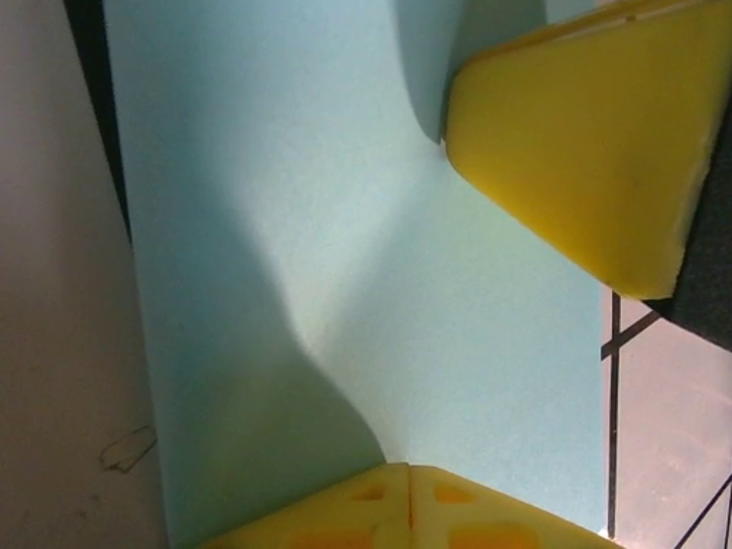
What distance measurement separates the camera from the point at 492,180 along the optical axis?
3.11 inches

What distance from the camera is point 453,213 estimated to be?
3.60 inches

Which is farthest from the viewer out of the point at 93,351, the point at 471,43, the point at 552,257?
the point at 552,257

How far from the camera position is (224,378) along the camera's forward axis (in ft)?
0.231

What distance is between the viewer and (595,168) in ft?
0.213

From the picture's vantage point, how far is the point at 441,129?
0.087m

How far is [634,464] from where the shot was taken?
155 mm

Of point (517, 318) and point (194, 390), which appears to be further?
point (517, 318)

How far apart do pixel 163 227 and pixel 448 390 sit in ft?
0.186

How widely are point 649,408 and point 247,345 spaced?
0.428 ft

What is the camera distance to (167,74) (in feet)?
0.198

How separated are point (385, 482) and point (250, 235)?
41mm

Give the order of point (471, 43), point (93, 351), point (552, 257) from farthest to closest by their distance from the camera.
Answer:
point (552, 257) > point (471, 43) > point (93, 351)

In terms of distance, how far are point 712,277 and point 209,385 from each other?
60 millimetres

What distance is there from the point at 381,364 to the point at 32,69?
0.057 meters

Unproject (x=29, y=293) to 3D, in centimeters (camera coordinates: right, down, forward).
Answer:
(-3.2, 0.2, 5.6)

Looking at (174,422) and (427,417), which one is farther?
(427,417)

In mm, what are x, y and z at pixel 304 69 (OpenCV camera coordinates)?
(-7, -25, 70)

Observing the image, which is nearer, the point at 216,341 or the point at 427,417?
the point at 216,341

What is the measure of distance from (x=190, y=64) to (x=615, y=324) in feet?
0.367

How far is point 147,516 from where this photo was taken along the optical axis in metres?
0.067

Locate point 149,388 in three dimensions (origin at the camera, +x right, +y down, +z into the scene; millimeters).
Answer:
(-24, 13, 65)

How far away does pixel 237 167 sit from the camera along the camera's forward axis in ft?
0.220
